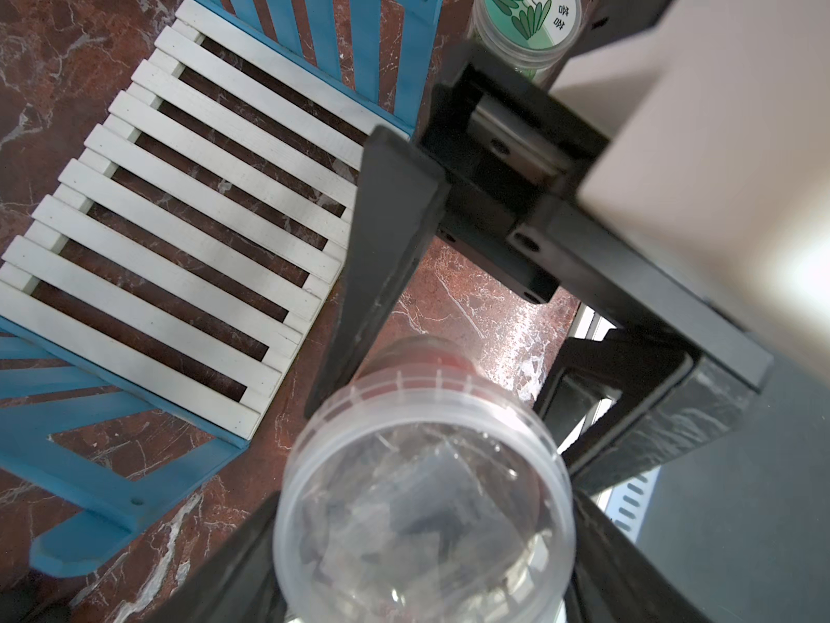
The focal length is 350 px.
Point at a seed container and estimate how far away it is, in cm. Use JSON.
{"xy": [426, 517], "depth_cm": 8.3}
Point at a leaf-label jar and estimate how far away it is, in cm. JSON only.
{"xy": [524, 27], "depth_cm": 26.2}
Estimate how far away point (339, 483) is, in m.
0.078
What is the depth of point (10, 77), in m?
0.281
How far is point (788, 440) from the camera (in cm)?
35.6
